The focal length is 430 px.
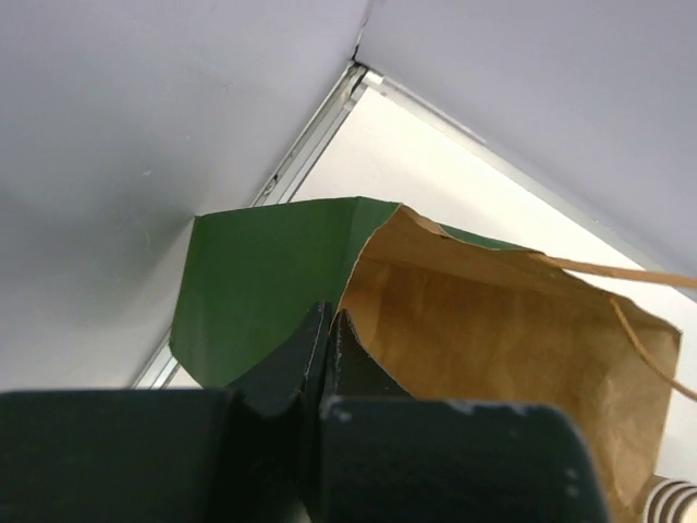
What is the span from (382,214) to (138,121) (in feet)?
0.470

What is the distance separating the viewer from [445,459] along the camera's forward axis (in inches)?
1.18

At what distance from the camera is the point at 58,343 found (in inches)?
10.49

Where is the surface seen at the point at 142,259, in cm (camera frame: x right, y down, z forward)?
(-15.1, -0.5, 31.6)

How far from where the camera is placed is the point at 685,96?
1.278 feet

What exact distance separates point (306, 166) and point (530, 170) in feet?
1.011

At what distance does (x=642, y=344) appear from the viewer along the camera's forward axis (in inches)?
9.35

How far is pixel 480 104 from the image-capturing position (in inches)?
21.33

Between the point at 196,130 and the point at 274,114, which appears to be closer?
the point at 196,130

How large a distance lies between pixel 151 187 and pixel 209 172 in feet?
0.264

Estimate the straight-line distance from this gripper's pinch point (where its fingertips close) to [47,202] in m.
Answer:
0.135

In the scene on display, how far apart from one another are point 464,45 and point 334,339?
470 mm

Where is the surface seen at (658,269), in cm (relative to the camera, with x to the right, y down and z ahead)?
(44.5, 0.5, 60.3)

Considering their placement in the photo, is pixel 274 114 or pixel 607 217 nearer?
pixel 274 114

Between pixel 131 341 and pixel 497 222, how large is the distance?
45.5 cm

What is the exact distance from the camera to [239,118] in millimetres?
331

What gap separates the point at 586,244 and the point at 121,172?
0.576m

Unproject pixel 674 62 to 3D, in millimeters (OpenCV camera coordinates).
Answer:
(286, -177, 369)

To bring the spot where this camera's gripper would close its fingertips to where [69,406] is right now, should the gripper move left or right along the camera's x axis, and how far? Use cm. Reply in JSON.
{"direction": "left", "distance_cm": 1.6}

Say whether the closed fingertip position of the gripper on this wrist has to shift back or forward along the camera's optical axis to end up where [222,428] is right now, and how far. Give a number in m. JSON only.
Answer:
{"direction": "back", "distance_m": 0.114}

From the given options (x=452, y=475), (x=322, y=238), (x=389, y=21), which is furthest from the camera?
(x=389, y=21)

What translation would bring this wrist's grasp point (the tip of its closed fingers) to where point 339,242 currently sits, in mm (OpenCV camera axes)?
(3, -26, 2)

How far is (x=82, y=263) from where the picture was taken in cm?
23.7

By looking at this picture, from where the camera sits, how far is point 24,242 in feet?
0.598

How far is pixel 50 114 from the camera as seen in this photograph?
155 millimetres

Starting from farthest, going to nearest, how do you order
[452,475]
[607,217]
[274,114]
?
[607,217], [274,114], [452,475]
